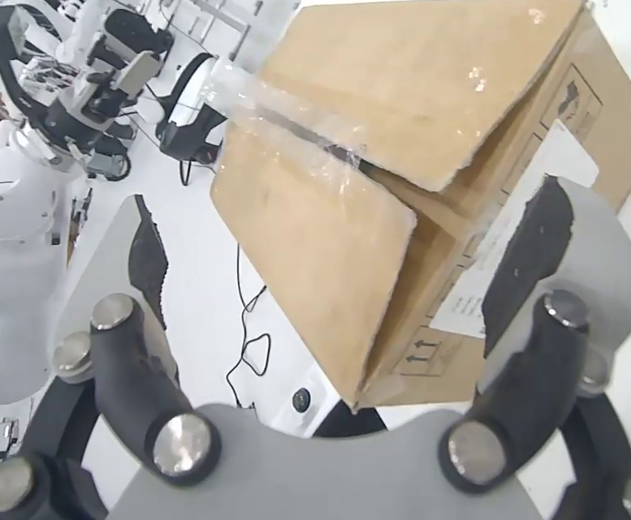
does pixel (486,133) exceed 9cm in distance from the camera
Yes.
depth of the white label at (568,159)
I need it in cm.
About 19.7cm.
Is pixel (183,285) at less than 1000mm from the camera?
No.
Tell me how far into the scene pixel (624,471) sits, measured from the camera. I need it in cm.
Roughly 7.1cm.
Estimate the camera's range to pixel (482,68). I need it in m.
That's 0.183m.
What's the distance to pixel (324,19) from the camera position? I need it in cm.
Pixel (324,19) sits about 33.1cm away.
